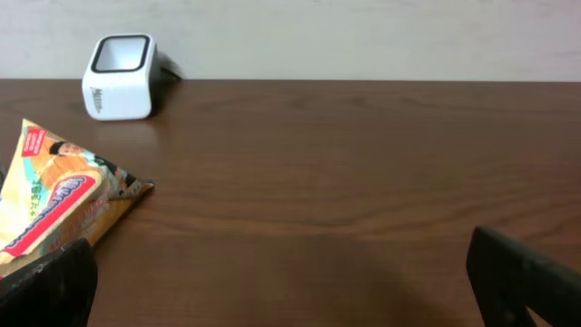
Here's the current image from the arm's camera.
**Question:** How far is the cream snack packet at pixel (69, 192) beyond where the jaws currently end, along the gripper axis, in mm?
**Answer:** 166 mm.

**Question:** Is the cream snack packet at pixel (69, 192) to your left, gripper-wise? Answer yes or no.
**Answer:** Yes.

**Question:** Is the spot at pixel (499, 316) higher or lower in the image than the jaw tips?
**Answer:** Lower.

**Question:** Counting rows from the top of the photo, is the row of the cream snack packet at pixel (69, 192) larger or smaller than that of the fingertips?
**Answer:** Smaller.

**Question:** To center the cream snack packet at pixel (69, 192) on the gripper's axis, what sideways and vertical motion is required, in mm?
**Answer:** Left: 162 mm, down: 88 mm.

